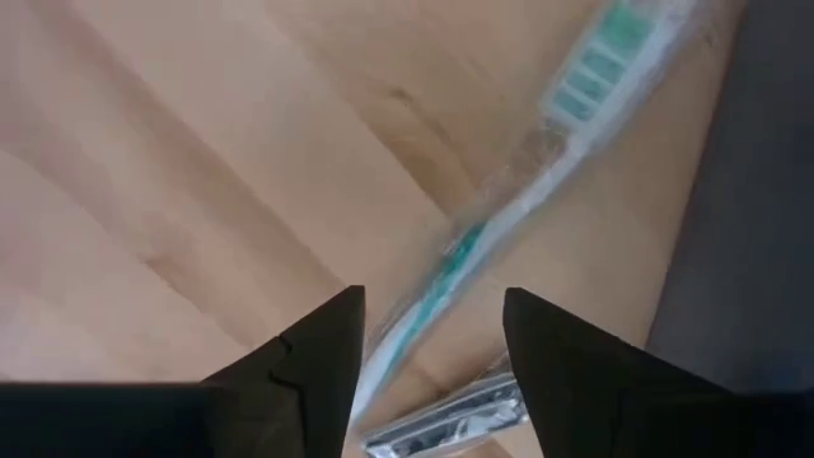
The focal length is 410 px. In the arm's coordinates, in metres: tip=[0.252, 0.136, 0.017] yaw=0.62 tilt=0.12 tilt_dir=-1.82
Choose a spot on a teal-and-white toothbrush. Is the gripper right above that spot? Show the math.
Teal-and-white toothbrush: pixel (510, 208)
Where the gripper would land: (443, 248)
Offset right in the picture ~ 0.020 m
Offset up in the picture ~ 0.015 m
Picture right, in the arm's axes = (cos(yaw), sin(yaw)) = (cos(0.62), sin(0.62)) = (0.814, 0.581)
Picture up, in the arm's axes = (-sin(yaw), cos(yaw)) = (-0.581, 0.814)
Move = offset right * picture right + offset up * picture up = 0.020 * (0.814, 0.581) + 0.015 * (-0.581, 0.814) = (0.008, 0.024) m
Target = tip + move = (0.252, 0.136) + (0.008, 0.024) = (0.260, 0.160) m
Length of the move = sqrt(0.008**2 + 0.024**2) = 0.025 m
Lined up (within 0.02 m)? 0.025 >= 0.02, so no
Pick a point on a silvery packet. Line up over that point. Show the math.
Silvery packet: pixel (445, 417)
Where the gripper would land: (443, 248)
Offset right in the picture ~ 0.004 m
Offset up in the picture ~ -0.073 m
Picture right, in the arm's axes = (cos(yaw), sin(yaw)) = (cos(0.62), sin(0.62)) = (0.814, 0.581)
Picture up, in the arm's axes = (-sin(yaw), cos(yaw)) = (-0.581, 0.814)
Move = offset right * picture right + offset up * picture up = 0.004 * (0.814, 0.581) + (-0.073) * (-0.581, 0.814) = (0.046, -0.057) m
Target = tip + move = (0.252, 0.136) + (0.046, -0.057) = (0.298, 0.079) m
Length of the move = sqrt(0.046**2 + (-0.057)**2) = 0.073 m
Lined up to begin with (within 0.02 m)? 0.073 >= 0.02, so no
